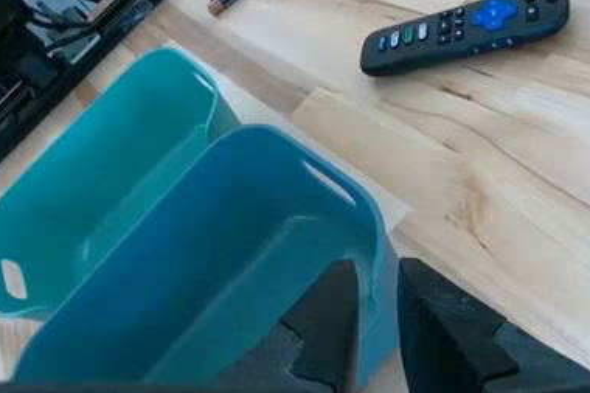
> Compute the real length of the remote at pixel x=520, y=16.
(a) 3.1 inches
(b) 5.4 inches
b
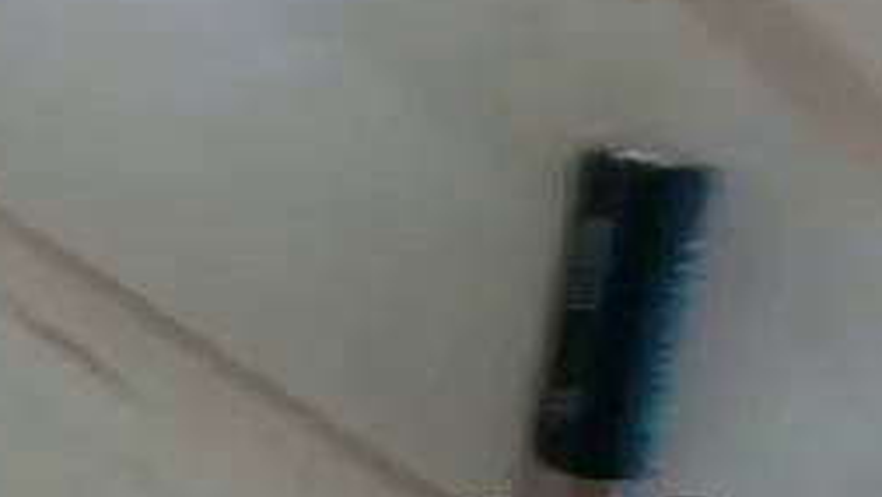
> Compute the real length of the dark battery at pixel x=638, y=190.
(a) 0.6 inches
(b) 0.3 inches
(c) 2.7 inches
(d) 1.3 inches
d
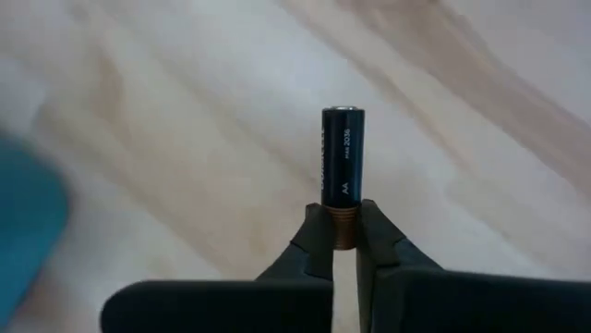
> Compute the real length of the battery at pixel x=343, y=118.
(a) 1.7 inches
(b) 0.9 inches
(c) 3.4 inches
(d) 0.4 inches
a
